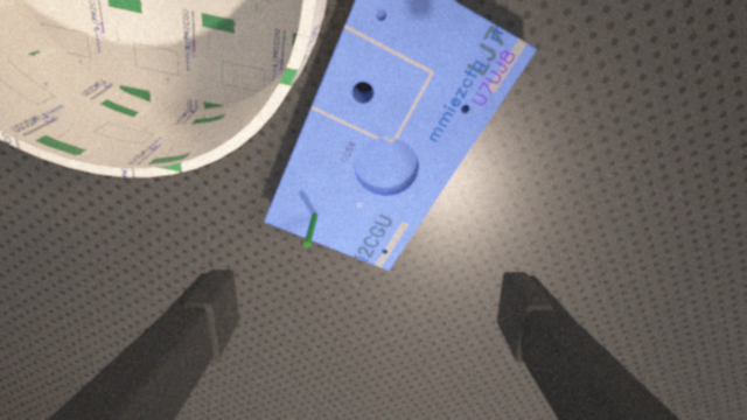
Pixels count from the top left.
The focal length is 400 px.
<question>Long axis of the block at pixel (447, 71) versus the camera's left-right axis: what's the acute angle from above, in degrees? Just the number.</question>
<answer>64</answer>
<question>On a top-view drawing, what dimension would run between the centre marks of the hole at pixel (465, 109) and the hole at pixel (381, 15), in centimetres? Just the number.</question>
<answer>8</answer>
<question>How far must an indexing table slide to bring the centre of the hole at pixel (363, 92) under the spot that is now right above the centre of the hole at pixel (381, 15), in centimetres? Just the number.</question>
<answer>4</answer>
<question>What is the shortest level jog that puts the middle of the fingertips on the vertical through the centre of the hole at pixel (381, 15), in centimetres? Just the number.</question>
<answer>7</answer>
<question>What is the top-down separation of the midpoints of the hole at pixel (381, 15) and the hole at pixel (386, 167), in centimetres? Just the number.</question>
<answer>10</answer>
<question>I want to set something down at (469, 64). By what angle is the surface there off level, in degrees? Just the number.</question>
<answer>0</answer>
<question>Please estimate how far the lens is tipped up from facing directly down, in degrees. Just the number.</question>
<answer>32</answer>
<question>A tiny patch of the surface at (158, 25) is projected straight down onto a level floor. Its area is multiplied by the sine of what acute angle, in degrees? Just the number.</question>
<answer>90</answer>
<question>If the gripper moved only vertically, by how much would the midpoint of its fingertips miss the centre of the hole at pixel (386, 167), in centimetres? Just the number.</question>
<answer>2</answer>
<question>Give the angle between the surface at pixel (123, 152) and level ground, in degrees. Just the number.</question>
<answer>89</answer>
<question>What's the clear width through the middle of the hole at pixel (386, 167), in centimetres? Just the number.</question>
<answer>4</answer>
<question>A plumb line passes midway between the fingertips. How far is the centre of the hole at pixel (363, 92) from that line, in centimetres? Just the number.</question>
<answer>3</answer>
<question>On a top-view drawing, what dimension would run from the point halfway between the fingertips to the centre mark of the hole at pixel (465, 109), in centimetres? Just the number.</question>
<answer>6</answer>
